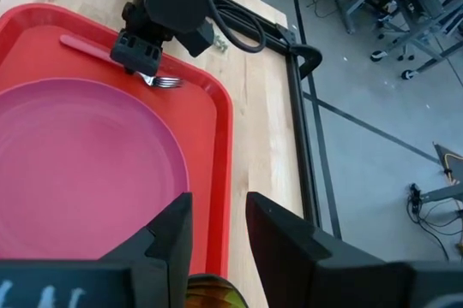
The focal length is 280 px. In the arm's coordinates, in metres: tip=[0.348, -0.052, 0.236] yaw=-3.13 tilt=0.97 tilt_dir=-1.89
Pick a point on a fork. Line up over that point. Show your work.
Fork: pixel (99, 51)
Where the gripper would land: (107, 275)
Gap right in the image ≈ -0.060 m
Gap up in the image ≈ 0.304 m
Image right, in the arm's axes = (cos(yaw), sin(yaw)) = (cos(-3.13), sin(-3.13)) = (-1.000, -0.012)
Image up, in the arm's axes = (-sin(yaw), cos(yaw)) = (0.012, -1.000)
Move = gap right × image right + gap up × image up = -0.060 × (-1.000, -0.012) + 0.304 × (0.012, -1.000) = (0.064, -0.303) m
Goal = tip + move = (0.348, -0.052) + (0.064, -0.303) = (0.412, -0.355) m
Length of the move = √(0.064² + (-0.303)²) = 0.310 m
Lined up before the move (within 0.02 m)? 0.310 ≥ 0.02, so no
